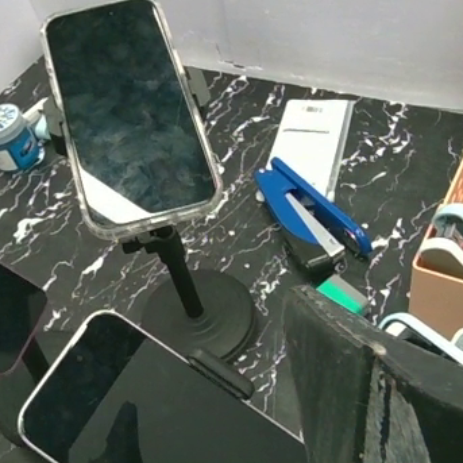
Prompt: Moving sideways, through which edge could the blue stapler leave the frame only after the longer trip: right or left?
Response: left

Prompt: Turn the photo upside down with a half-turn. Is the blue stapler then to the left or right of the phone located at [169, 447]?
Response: left

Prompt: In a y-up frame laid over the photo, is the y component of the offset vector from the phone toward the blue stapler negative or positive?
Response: positive

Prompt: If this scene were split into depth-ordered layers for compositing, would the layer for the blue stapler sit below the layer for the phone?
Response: yes

